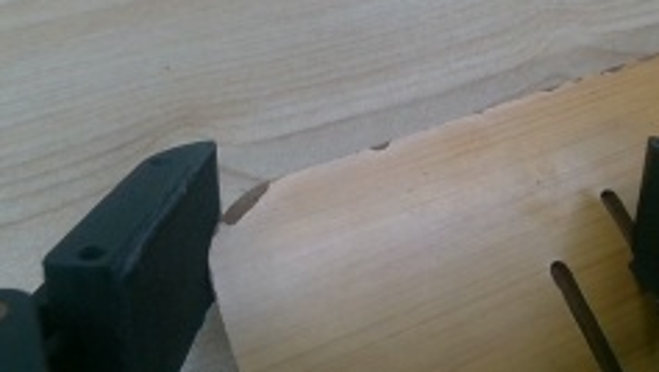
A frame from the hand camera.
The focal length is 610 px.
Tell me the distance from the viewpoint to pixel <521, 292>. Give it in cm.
9 cm

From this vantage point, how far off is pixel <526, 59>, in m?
0.14 m

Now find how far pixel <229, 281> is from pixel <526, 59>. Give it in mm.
89 mm

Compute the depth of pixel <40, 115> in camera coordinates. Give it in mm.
128 mm

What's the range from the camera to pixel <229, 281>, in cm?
9 cm

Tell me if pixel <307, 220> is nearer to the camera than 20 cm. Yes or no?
Yes

